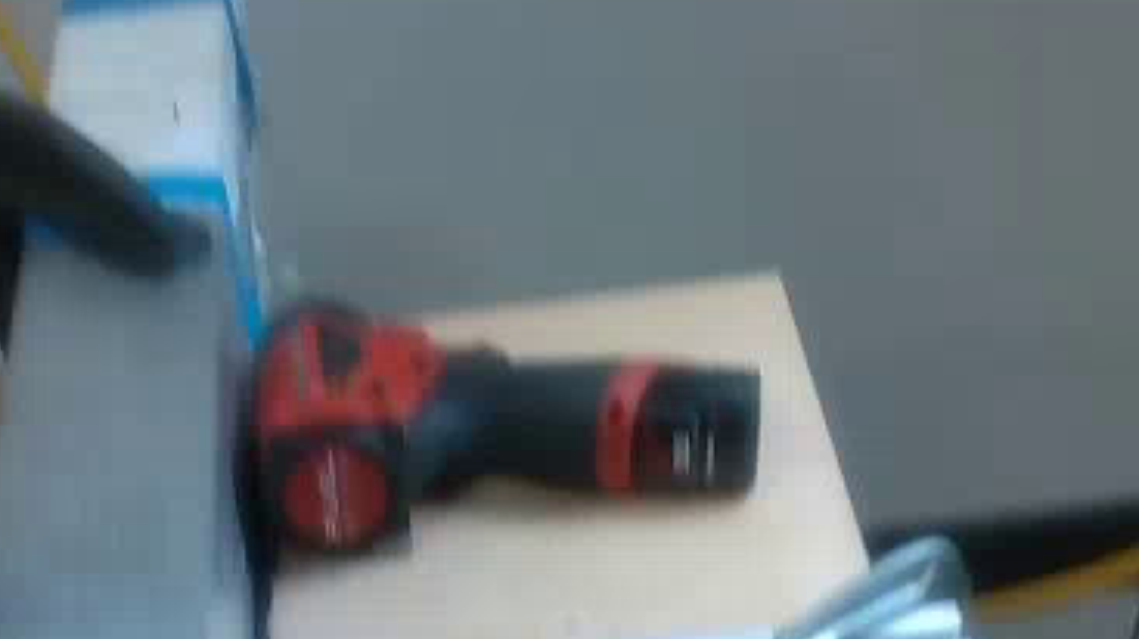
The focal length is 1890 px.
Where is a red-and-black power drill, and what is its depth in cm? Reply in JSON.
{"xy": [377, 417], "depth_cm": 69.7}
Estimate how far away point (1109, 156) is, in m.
1.338
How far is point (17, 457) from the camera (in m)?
0.653
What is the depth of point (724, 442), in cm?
69.7
